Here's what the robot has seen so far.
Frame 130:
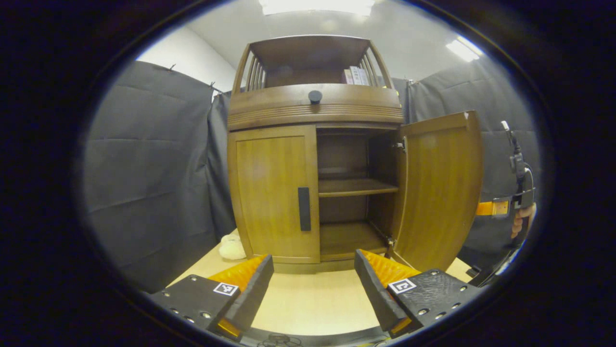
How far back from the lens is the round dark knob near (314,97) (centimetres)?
The distance from the camera to the round dark knob near (314,97) is 38.1 centimeters.
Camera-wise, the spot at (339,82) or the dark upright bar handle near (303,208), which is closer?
Out of the spot at (339,82) and the dark upright bar handle near (303,208), closest to the camera is the dark upright bar handle near (303,208).
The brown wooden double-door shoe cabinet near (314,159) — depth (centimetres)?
The brown wooden double-door shoe cabinet near (314,159) has a depth from the camera of 43.5 centimeters.
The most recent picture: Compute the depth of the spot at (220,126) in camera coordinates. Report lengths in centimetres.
The spot at (220,126) lies at roughly 111.0 centimeters from the camera.
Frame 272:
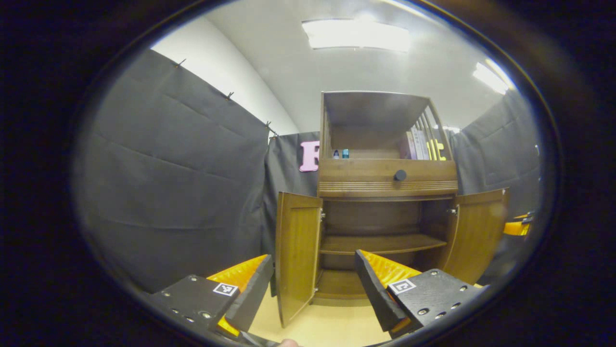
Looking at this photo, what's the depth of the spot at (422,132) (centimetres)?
Seen from the camera, the spot at (422,132) lies at a depth of 36.5 centimeters.
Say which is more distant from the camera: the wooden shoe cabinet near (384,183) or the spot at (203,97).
Comparing the wooden shoe cabinet near (384,183) with the spot at (203,97), the object at greater depth is the spot at (203,97).
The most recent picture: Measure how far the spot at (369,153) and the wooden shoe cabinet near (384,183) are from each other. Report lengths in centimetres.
In the real scene, the spot at (369,153) and the wooden shoe cabinet near (384,183) are separated by 25.8 centimeters, point to point.
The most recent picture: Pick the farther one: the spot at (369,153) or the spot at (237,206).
Between the spot at (369,153) and the spot at (237,206), the object deeper in the scene is the spot at (237,206).
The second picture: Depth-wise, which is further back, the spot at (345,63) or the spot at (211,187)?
For the spot at (345,63) versus the spot at (211,187), the deeper object is the spot at (345,63).
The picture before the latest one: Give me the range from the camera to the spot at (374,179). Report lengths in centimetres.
The camera's distance to the spot at (374,179) comes out to 66.7 centimeters.
